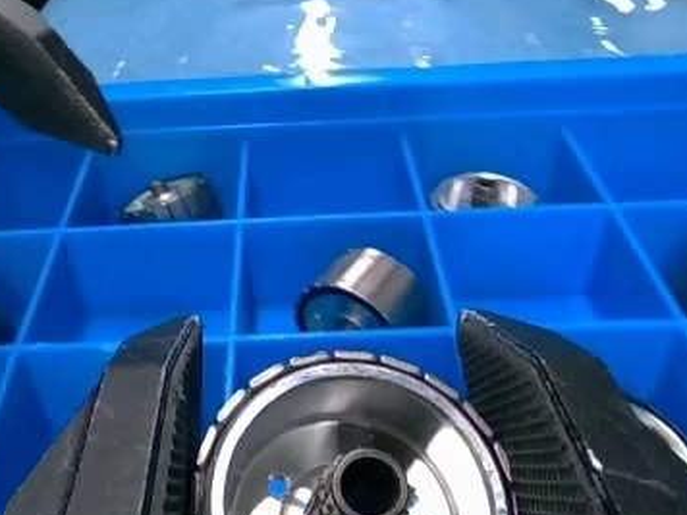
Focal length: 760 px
> Is the spot at pixel (421,469) or is the spot at pixel (53,35) the farther one from the camera?
the spot at pixel (53,35)
> Is the spot at pixel (614,506) or is the spot at pixel (164,189) the farther one from the camera?
the spot at pixel (164,189)
> Is the spot at pixel (371,112) or is the spot at pixel (62,301) the farther one from the camera?
the spot at pixel (371,112)
